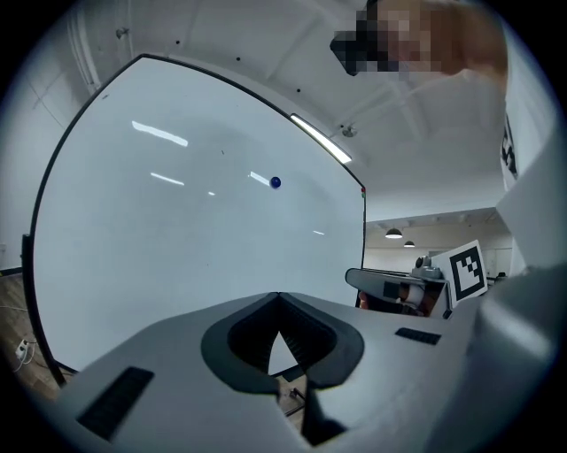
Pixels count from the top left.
Q1. How far away does point column 224, row 131 sit from the point where this was shot?
A1. 0.266 m

Q2. Which object, point column 313, row 252 or point column 244, row 138, has more distance to the camera?
A2. Point column 313, row 252

Q3. Find any magnet. Give the pixel, then the depth in m.
A3. column 275, row 181, 0.347 m

